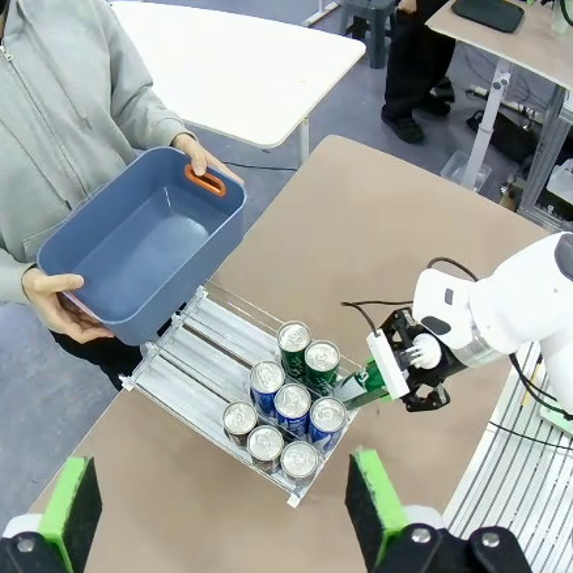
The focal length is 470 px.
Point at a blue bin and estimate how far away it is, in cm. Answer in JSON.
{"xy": [153, 234], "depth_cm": 76.1}
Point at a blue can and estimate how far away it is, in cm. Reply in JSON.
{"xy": [267, 377], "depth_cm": 67.7}
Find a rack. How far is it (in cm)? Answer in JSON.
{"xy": [194, 370], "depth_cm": 84.4}
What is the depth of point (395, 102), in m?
2.11
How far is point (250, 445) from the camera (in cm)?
65.0
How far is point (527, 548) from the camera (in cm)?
71.0
